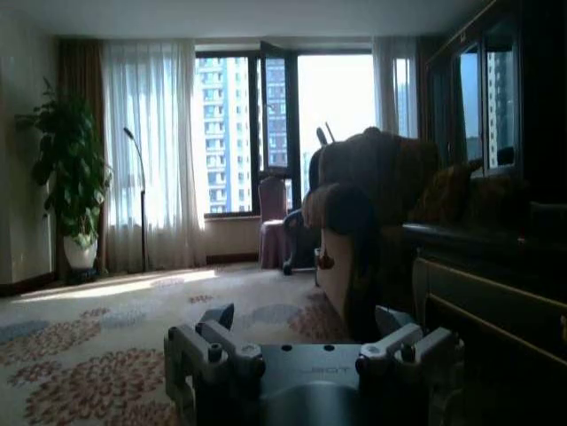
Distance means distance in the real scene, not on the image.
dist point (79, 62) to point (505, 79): 4.94 m
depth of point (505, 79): 2.76 m
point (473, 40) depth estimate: 3.04 m
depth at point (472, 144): 3.25 m
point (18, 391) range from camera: 1.27 m
